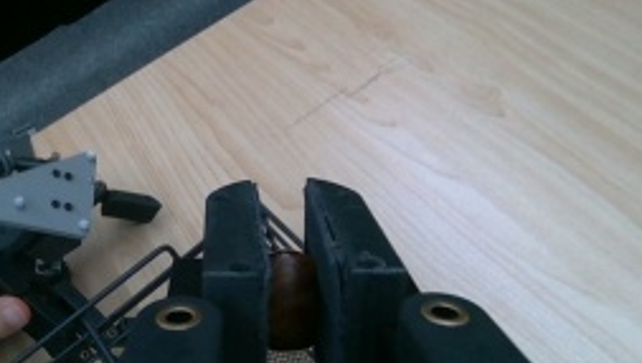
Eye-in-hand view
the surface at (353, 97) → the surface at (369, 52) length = 5 centimetres
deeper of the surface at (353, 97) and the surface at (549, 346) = the surface at (353, 97)
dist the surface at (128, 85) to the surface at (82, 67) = 103 centimetres
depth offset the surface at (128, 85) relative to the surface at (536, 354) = 15 centimetres
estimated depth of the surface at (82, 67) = 139 centimetres
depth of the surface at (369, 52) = 48 centimetres
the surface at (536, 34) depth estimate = 47 centimetres
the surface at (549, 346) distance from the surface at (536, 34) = 25 centimetres
